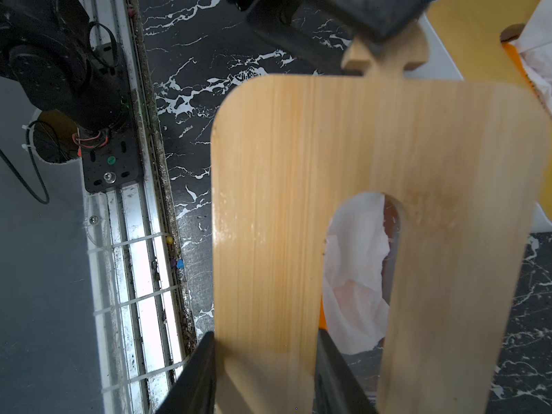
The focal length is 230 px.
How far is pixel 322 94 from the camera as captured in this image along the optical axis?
0.079 metres

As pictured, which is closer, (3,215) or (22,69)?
(22,69)

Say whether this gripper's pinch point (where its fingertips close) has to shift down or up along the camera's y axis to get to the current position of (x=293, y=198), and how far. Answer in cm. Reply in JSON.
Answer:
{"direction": "up", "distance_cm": 5.5}

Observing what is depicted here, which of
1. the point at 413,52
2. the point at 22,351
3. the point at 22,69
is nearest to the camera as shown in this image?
the point at 413,52

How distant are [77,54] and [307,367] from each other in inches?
11.69

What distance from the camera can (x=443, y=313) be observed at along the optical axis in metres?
0.095

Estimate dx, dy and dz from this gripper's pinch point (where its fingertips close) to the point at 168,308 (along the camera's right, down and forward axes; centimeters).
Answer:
(-11.8, 5.5, 16.0)

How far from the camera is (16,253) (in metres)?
0.264

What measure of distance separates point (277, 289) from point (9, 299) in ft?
1.179

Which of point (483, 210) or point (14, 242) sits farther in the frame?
point (14, 242)

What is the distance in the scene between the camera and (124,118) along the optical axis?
0.292 meters

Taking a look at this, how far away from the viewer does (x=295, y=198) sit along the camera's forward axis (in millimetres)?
84

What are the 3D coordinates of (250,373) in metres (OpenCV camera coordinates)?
(-0.010, 0.059, 0.086)

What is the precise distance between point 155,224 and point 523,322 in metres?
0.420

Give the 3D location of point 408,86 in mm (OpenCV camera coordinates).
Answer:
(44, -38, 81)

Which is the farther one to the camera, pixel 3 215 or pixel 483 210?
pixel 3 215

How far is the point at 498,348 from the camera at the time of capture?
0.318 feet

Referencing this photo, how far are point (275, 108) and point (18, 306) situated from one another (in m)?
0.370

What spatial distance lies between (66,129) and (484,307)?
0.436 metres

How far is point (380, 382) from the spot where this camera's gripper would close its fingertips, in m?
0.050

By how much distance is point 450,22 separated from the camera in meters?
0.220

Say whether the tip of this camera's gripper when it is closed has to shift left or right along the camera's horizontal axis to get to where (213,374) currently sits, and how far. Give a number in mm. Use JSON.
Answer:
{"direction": "left", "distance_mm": 18}

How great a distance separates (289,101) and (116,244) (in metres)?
0.283

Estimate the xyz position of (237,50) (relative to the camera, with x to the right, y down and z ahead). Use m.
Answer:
(-0.055, -0.205, 0.326)

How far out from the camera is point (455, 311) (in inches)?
3.76

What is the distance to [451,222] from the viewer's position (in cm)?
9.1

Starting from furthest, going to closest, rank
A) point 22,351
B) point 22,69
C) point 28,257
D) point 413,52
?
point 28,257, point 22,351, point 22,69, point 413,52
